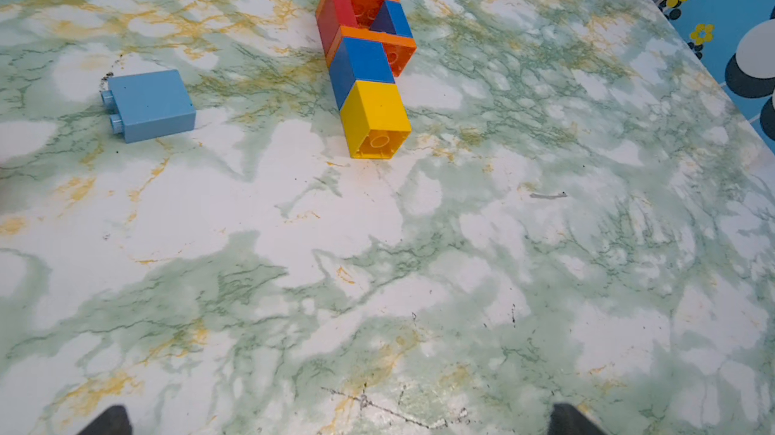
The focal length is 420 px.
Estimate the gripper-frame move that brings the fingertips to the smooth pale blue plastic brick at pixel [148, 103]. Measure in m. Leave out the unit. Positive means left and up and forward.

(0.102, 0.020, 0.170)

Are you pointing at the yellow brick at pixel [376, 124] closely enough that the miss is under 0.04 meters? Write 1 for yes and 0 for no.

1

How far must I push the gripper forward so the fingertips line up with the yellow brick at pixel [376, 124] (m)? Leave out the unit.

0.200

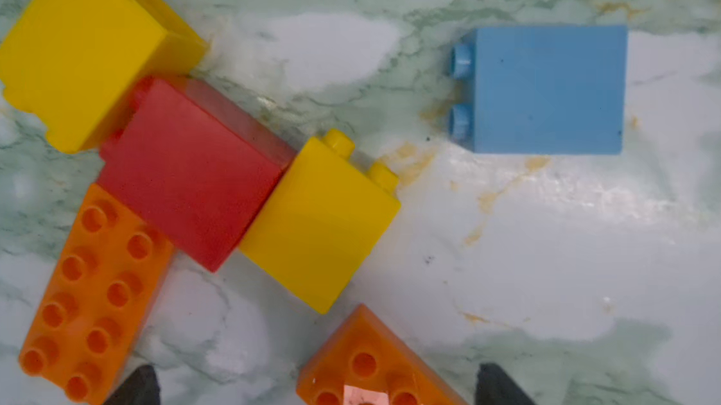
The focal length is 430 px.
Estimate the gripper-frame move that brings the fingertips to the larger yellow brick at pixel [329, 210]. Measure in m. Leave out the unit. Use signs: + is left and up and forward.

(-0.006, 0.017, 0.039)

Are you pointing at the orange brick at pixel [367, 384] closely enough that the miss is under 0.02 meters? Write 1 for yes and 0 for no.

0

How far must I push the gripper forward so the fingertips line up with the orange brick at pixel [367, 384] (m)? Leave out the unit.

0.024

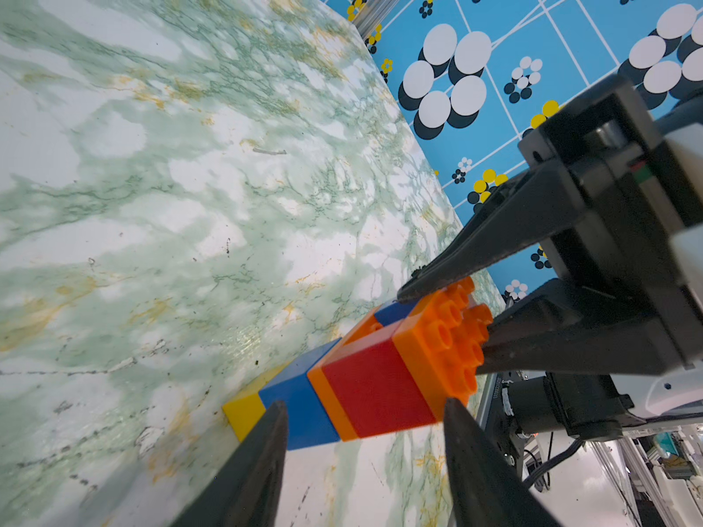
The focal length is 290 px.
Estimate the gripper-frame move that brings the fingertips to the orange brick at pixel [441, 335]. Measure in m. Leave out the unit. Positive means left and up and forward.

(-0.030, 0.012, 0.021)

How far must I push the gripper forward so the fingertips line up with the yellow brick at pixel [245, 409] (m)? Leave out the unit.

0.042

